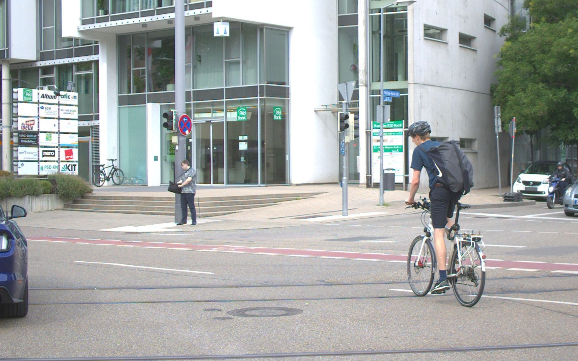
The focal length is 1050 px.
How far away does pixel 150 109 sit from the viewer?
151 feet

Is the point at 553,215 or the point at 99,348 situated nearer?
the point at 99,348

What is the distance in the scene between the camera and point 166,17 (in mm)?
41968

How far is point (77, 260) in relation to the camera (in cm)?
1682

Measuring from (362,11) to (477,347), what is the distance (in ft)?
124

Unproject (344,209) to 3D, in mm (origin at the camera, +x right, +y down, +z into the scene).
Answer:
(1794, 939, 33981)

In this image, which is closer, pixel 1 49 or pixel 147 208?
pixel 147 208

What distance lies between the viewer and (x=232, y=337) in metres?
9.20

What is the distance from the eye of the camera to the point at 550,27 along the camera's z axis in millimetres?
40936

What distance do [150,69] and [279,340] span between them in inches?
1486

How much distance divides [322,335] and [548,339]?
195 cm

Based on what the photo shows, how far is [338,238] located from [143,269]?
880cm

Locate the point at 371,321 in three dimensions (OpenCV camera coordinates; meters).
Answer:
(0.80, 1.36, 10.19)

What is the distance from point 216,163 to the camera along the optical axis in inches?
1866

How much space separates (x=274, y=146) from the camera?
136 feet

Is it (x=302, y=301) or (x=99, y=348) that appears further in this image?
(x=302, y=301)

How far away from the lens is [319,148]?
43.2 metres

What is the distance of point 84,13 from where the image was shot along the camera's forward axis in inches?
1769

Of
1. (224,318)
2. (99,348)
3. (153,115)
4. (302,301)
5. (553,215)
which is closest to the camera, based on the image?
(99,348)

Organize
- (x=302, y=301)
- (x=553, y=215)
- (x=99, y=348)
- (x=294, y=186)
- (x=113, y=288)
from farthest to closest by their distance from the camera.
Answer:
(x=294, y=186) → (x=553, y=215) → (x=113, y=288) → (x=302, y=301) → (x=99, y=348)

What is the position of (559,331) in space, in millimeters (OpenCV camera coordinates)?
(2449, 1358, 9495)

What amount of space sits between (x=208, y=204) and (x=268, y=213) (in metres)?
1.90

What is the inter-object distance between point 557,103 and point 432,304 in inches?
1263
